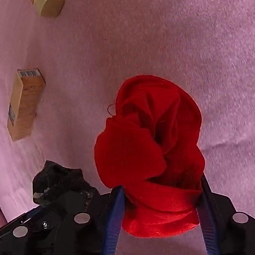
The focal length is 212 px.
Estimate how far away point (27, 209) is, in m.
0.437
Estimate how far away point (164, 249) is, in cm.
19.7
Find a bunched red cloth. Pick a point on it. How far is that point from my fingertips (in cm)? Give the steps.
Where the fingertips would meet: at (161, 183), depth: about 12.9 cm
Bunched red cloth: at (151, 142), depth: about 9.7 cm
Ahead = object depth - fingertip depth = 9.7 - 12.9 = -3.2 cm
Right of the fingertips: about -0.5 cm
Down from the fingertips: about -2.9 cm
Total distance = sqrt(ahead^2 + right^2 + down^2) = sqrt((-3.2)^2 + (-0.5)^2 + (-2.9)^2) = 4.3 cm
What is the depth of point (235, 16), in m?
0.122
